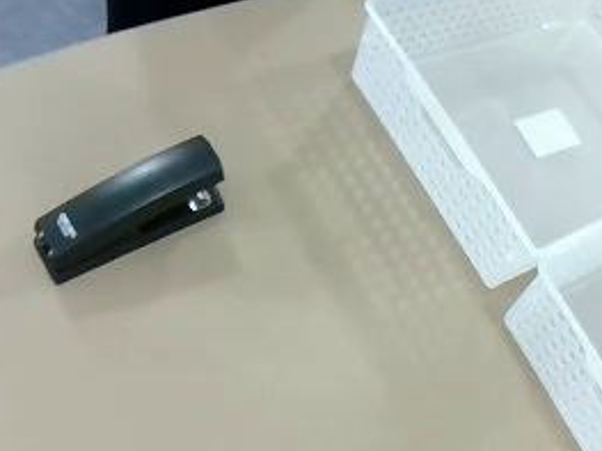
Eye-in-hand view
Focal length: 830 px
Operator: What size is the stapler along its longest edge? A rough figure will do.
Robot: 5 in
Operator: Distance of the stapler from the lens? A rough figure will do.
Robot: 18 in
